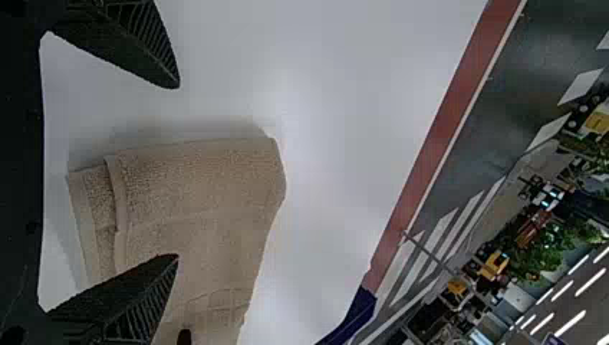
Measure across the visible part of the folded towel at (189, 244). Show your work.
Physical size ≈ 17.2 cm
Edges: (81, 253), (266, 238)
Apparent size = √((266 − 81)² + (253 − 238)²) = 186 px
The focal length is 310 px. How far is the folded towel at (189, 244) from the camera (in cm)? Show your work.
Depth = focal length × physical size ÷ apparent size = 310 × 17.2 ÷ 186 = 28.7 cm
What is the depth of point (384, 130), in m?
0.444
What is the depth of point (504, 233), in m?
8.574
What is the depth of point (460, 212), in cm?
473.0
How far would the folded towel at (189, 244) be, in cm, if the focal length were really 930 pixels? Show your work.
Depth = focal length × physical size ÷ apparent size = 930 × 17.2 ÷ 186 = 86.0 cm
